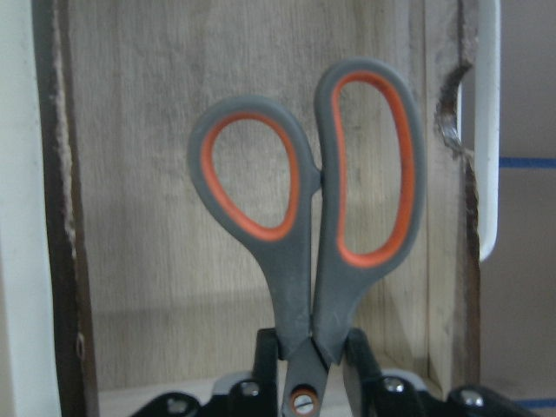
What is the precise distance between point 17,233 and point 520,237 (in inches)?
16.30

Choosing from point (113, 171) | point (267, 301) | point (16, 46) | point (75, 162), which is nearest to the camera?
point (16, 46)

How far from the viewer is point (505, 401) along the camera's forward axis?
0.103 m

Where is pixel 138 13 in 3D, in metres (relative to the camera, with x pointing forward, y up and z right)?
(0.223, 0.109, -0.078)

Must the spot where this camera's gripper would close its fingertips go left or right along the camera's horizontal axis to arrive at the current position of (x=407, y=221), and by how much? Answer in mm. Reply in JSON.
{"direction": "right", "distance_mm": 33}

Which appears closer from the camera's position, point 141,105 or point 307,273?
point 307,273

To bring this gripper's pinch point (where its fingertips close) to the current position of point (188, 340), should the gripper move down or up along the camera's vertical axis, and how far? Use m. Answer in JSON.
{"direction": "down", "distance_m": 0.021}

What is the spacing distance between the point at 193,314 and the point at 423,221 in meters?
0.145

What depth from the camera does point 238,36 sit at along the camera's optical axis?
234mm

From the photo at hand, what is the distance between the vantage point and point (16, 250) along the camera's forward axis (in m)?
0.128

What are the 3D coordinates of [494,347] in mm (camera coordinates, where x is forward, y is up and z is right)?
(400, -137, 214)

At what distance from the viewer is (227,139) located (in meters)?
0.237

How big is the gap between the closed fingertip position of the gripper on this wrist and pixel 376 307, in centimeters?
11.6

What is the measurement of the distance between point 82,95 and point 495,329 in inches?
16.14

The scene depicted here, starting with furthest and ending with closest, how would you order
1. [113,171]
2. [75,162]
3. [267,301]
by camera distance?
[267,301]
[113,171]
[75,162]

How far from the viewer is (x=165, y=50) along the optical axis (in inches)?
8.95

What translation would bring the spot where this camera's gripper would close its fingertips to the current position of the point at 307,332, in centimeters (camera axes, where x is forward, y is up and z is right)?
(-1.2, 1.3, -0.2)

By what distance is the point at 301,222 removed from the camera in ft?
0.447

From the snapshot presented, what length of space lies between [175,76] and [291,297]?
0.151m

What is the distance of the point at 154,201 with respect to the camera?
0.759ft

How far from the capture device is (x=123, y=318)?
0.233 m

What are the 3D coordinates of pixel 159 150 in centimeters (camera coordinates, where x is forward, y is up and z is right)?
(23.0, 3.4, -6.8)

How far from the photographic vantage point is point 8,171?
12.7cm

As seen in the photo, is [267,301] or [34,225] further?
[267,301]

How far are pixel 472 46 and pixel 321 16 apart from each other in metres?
0.093

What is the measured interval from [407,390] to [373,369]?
0.049ft

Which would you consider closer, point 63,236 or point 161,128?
point 63,236
